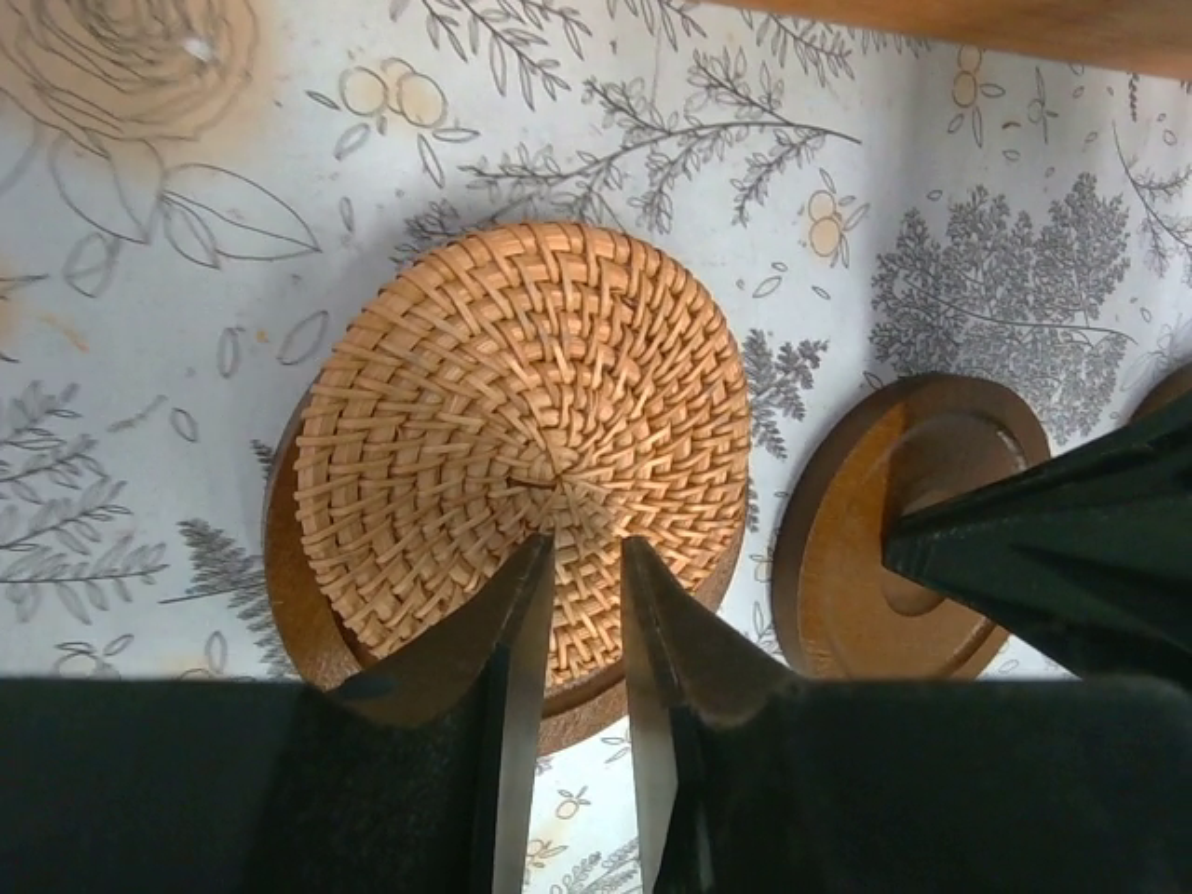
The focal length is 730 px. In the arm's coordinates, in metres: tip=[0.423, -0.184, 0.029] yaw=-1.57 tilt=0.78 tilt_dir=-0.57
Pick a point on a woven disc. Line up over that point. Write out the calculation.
Woven disc: pixel (544, 380)
Spot straight below the gripper: (574, 541)
Gap right in the image ≈ -0.007 m
Gap up in the image ≈ 0.035 m
Image right, in the arm's axes = (cos(yaw), sin(yaw)) = (cos(-1.57), sin(-1.57)) = (0.001, -1.000)
Image up, in the arm's axes = (-sin(yaw), cos(yaw)) = (1.000, 0.001)
Move = gap right × image right + gap up × image up = -0.007 × (0.001, -1.000) + 0.035 × (1.000, 0.001) = (0.035, 0.007) m
Target = tip + move = (0.423, -0.184) + (0.035, 0.007) = (0.458, -0.177) m
Length of the move = √(0.035² + 0.007²) = 0.036 m
Lined up already (within 0.02 m)? 0.036 ≥ 0.02, so no
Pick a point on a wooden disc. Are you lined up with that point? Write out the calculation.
Wooden disc: pixel (928, 438)
Spot straight below the gripper: (574, 541)
Gap right in the image ≈ 0.116 m
Gap up in the image ≈ 0.009 m
Image right, in the arm's axes = (cos(yaw), sin(yaw)) = (cos(-1.57), sin(-1.57)) = (0.001, -1.000)
Image up, in the arm's axes = (-sin(yaw), cos(yaw)) = (1.000, 0.001)
Move = gap right × image right + gap up × image up = 0.116 × (0.001, -1.000) + 0.009 × (1.000, 0.001) = (0.009, -0.116) m
Target = tip + move = (0.423, -0.184) + (0.009, -0.116) = (0.432, -0.300) m
Length of the move = √(0.009² + (-0.116)²) = 0.116 m
Lined up (within 0.02 m)? 0.116 ≥ 0.02, so no
